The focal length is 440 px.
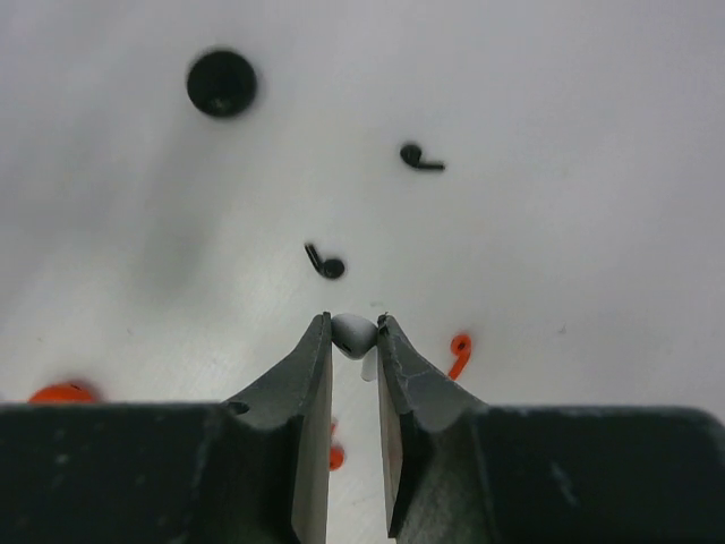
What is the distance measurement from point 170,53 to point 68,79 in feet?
0.261

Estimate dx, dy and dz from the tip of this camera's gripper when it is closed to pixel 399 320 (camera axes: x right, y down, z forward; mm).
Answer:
(27, 15, 152)

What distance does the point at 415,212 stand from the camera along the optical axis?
30.4 cm

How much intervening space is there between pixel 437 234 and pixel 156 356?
0.703 ft

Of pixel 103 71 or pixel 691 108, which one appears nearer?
pixel 691 108

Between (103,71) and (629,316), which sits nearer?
(629,316)

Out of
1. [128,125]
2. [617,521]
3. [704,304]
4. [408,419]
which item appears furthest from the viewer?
[128,125]

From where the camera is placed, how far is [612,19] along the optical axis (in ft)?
0.994

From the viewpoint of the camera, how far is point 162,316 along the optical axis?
0.311 m

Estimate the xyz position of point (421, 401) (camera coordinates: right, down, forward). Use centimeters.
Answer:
(1.0, 2.3, 7.8)

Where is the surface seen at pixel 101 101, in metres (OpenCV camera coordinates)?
(-0.192, -0.127, 0.322)

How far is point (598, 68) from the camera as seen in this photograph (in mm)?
302

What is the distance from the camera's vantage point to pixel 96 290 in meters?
0.315

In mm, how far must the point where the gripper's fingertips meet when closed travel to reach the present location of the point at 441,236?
168

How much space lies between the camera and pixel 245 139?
31.4 centimetres

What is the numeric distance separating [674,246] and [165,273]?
0.349 metres

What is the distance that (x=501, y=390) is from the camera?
294 millimetres

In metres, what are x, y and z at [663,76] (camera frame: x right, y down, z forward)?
(0.206, -0.135, 0.299)

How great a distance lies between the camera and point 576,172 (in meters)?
0.299

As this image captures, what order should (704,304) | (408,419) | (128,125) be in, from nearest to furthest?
(408,419) → (704,304) → (128,125)

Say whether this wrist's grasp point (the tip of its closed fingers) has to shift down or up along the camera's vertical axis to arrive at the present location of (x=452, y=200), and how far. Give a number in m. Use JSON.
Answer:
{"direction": "up", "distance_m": 0.067}

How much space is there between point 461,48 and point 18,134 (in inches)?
12.98

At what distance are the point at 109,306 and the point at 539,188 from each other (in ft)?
1.026

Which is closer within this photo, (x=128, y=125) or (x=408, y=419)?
(x=408, y=419)

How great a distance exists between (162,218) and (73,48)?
14.8cm

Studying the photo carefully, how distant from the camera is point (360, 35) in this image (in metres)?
0.313

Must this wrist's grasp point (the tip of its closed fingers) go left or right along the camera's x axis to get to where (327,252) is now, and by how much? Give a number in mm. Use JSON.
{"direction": "left", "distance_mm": 22}
